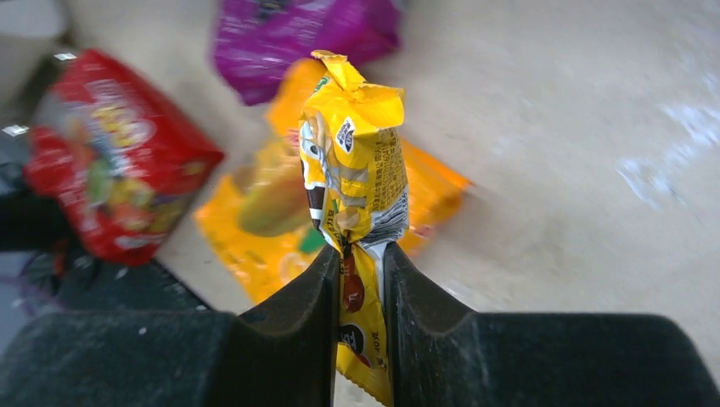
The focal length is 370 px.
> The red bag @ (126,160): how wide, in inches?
6 in
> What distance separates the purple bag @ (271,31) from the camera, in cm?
26 cm
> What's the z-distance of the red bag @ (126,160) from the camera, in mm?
285 mm
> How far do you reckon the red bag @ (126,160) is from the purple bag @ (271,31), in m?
0.15 m
